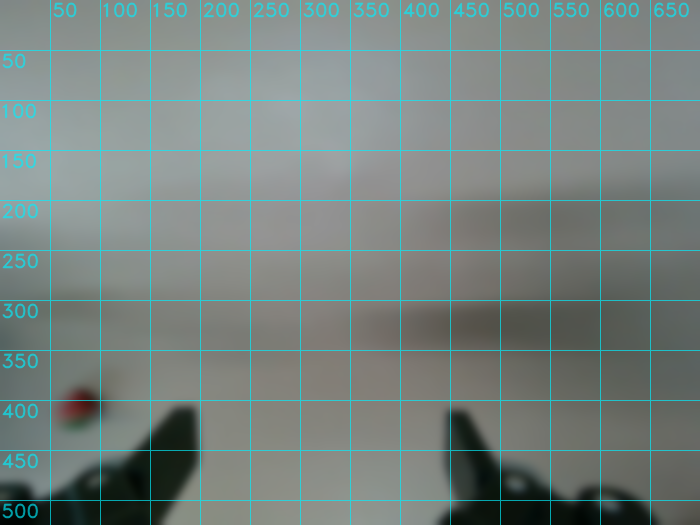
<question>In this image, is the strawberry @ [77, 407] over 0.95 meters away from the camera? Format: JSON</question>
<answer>{"answer": false}</answer>
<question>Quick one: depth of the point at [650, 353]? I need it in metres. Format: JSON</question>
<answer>{"answer_m": 0.293}</answer>
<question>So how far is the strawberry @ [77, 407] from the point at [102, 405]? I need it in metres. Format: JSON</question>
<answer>{"answer_m": 0.021}</answer>
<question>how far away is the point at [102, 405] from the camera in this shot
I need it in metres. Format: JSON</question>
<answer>{"answer_m": 0.417}</answer>
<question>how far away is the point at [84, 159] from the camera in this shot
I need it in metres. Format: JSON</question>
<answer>{"answer_m": 0.352}</answer>
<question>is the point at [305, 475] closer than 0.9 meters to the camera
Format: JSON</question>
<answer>{"answer": true}</answer>
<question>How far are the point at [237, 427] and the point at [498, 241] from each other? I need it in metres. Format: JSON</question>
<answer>{"answer_m": 0.280}</answer>
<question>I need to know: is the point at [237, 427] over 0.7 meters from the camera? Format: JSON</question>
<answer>{"answer": false}</answer>
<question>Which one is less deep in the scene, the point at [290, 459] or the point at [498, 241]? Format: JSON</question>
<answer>{"answer": "point at [498, 241]"}</answer>
